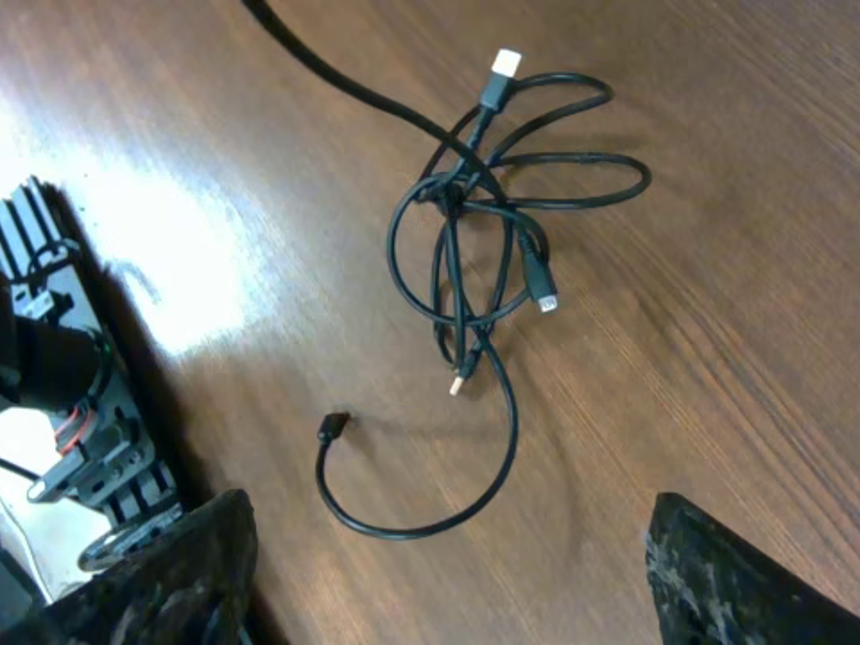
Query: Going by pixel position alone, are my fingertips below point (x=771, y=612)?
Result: No
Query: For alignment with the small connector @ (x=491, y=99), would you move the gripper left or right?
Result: Right
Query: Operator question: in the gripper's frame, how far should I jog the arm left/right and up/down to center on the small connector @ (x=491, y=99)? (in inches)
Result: Right: 0.9 in and up: 1.7 in
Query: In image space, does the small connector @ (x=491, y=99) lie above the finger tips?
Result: Yes
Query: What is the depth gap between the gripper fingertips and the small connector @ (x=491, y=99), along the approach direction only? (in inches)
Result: 14.0 in
